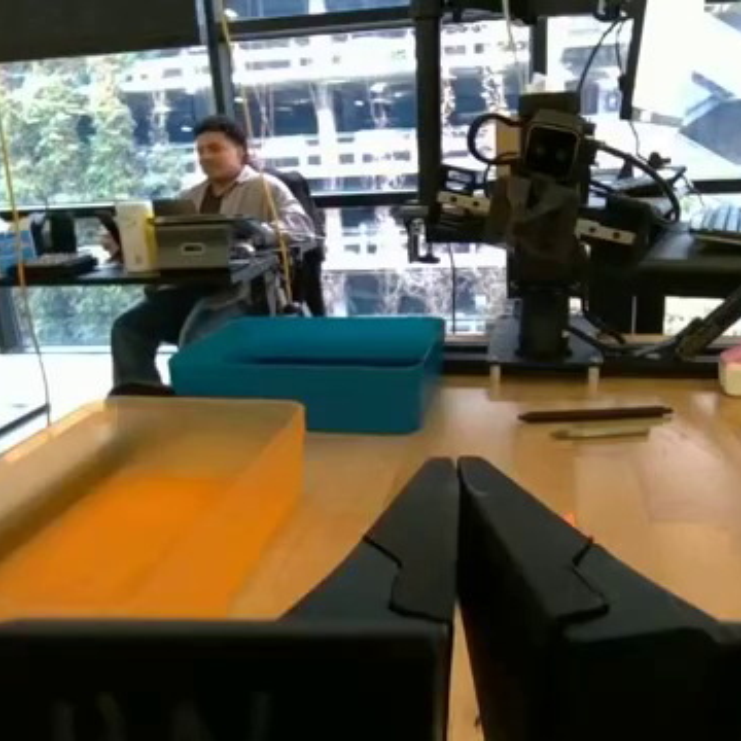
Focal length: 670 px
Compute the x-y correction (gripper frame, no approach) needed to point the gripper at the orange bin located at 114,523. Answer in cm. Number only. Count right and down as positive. [-21.8, 21.1]
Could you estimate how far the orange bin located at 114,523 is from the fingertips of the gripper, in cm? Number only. 44.3
